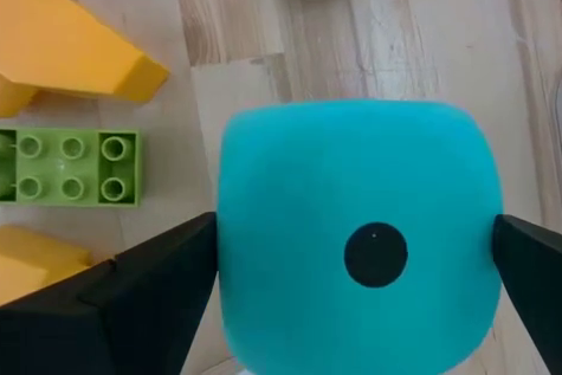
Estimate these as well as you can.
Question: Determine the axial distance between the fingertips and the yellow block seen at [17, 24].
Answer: Looks like 5.4 cm.

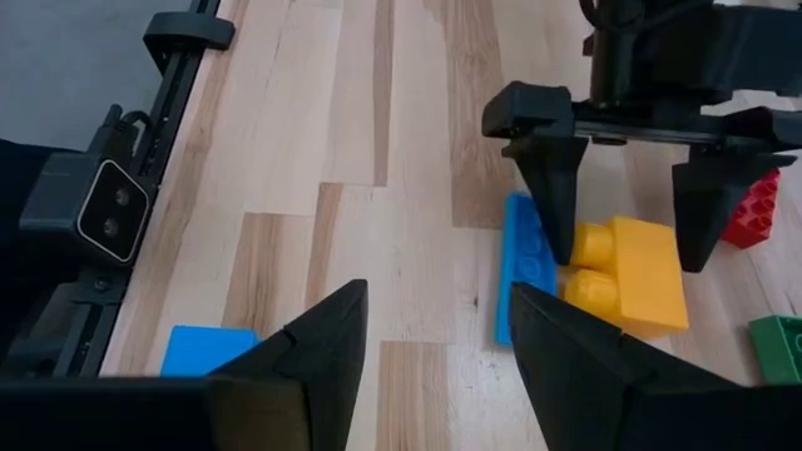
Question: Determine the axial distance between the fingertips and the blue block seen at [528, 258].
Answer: Looks like 12.8 cm.

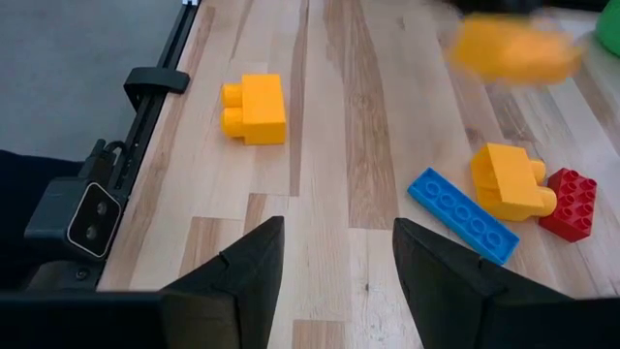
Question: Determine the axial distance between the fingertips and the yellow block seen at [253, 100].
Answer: Looks like 20.1 cm.

